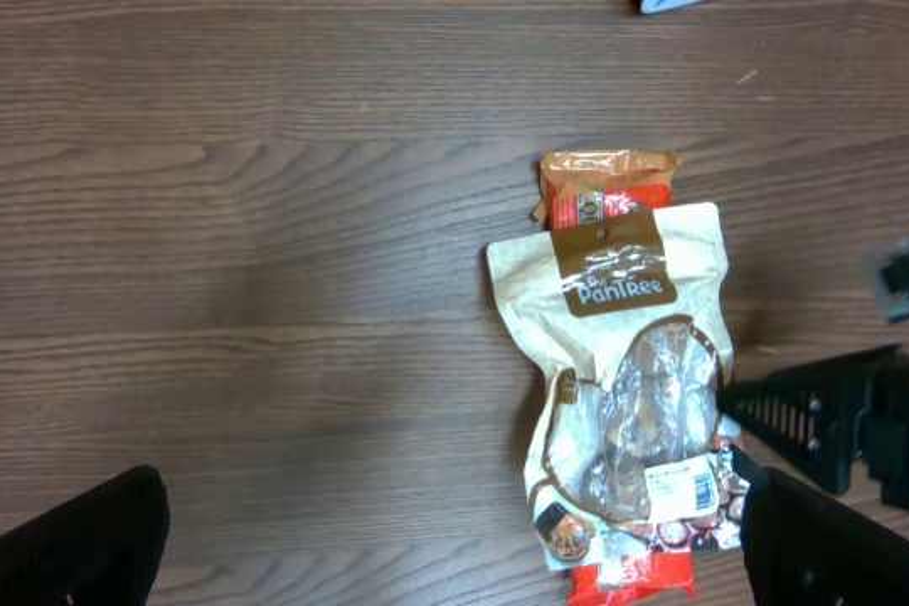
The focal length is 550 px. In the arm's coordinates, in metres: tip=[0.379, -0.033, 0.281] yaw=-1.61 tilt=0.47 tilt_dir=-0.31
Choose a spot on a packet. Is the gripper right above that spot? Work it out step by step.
Packet: at (606, 287)
Where the gripper would land: (390, 349)
Gap right in the picture: about 0.138 m
Gap up in the picture: about 0.043 m
Picture right, in the arm's axes = (cos(yaw), sin(yaw)) = (cos(-1.61), sin(-1.61)) = (-0.039, -0.999)
Picture up, in the arm's axes = (-sin(yaw), cos(yaw)) = (0.999, -0.039)
Move = gap right * picture right + gap up * picture up = 0.138 * (-0.039, -0.999) + 0.043 * (0.999, -0.039) = (0.038, -0.140) m
Target = tip + move = (0.379, -0.033) + (0.038, -0.140) = (0.417, -0.173) m
Length of the move = sqrt(0.038^2 + (-0.140)^2) = 0.145 m
Lined up (within 0.02 m)? 0.145 >= 0.02, so no
